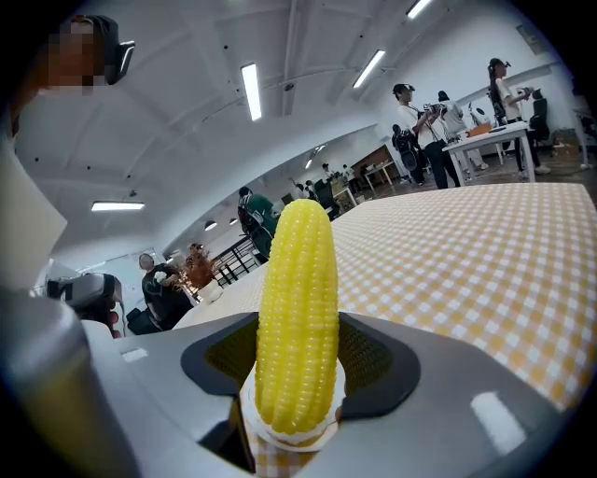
- How much greater is the camera distance to the point at x=387, y=129 than to the point at x=422, y=296? Give it in m. Number only.
= 3.11
- How much greater is the camera distance to the point at x=271, y=114 than to the point at x=366, y=213? Give it in m. Number only.
= 2.40
- How much greater is the camera distance to the point at x=275, y=150 than to the point at x=399, y=268? Give it in m. Number only.
= 3.08
- Estimate the camera's range to the point at x=214, y=148. Give it in m. Number only.
= 2.95
- For the log: distance between the point at x=366, y=213 and the point at x=275, y=150? Give it in m. Number only.
= 3.65
- If you measured straight from the point at x=214, y=148 to the point at x=422, y=296 with a ruler, what would you get? Give it in m. Number only.
= 4.42
